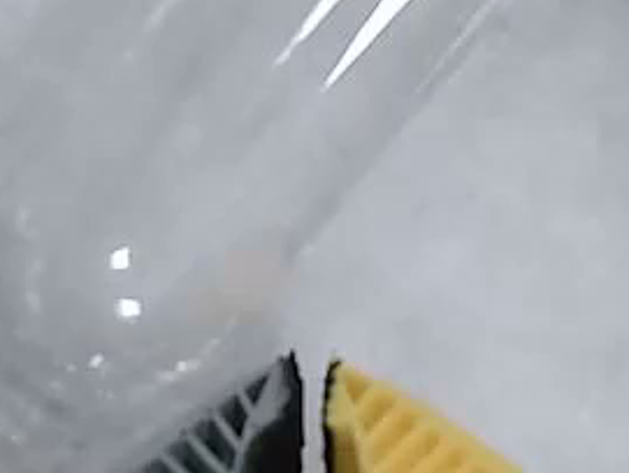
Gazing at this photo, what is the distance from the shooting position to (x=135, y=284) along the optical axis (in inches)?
6.49

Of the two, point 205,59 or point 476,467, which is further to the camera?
point 205,59

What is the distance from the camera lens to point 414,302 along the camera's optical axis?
0.532ft

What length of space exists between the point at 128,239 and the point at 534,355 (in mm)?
65

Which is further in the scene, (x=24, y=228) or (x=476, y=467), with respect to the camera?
(x=24, y=228)

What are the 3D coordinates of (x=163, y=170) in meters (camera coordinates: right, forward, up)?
(-0.024, 0.166, 0.010)

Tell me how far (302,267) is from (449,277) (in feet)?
0.07

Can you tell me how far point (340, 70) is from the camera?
16.5 cm

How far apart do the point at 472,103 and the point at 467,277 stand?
2.8 cm

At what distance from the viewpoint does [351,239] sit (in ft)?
0.54

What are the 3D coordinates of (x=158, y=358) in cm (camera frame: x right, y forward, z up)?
(-2.4, 16.4, -1.9)

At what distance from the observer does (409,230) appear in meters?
0.16

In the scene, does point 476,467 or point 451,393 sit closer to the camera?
point 476,467

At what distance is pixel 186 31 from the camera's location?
168mm

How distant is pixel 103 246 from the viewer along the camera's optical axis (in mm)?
166

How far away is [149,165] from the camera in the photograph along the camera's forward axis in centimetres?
16.6

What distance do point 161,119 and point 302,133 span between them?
2.2 centimetres

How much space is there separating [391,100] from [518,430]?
54 millimetres

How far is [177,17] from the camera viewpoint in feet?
0.56

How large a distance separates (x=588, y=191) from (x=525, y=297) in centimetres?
1.9

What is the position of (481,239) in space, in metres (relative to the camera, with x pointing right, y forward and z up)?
(0.026, 0.162, -0.001)
